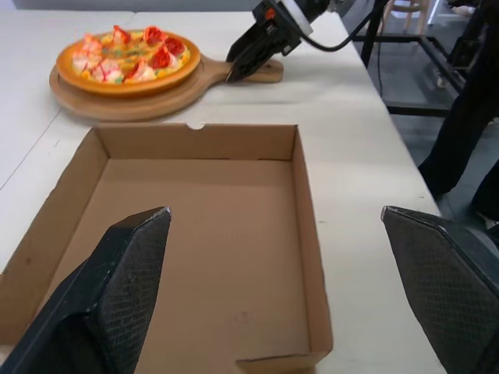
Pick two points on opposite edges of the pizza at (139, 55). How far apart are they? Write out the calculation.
Actual size: about 13.7 cm
Opposite edges: (72, 55), (190, 55)
Apparent size = 190 - 72 = 118 px
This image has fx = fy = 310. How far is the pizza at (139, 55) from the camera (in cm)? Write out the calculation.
Distance = focal length * actual size / apparent size = 310 * 13.7 / 118 = 36.0 cm
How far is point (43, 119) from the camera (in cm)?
34.0
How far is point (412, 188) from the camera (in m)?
0.28
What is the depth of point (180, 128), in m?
0.28
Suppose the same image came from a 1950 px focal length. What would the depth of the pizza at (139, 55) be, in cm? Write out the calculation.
Distance = focal length * actual size / apparent size = 1950 * 13.7 / 118 = 226.4 cm
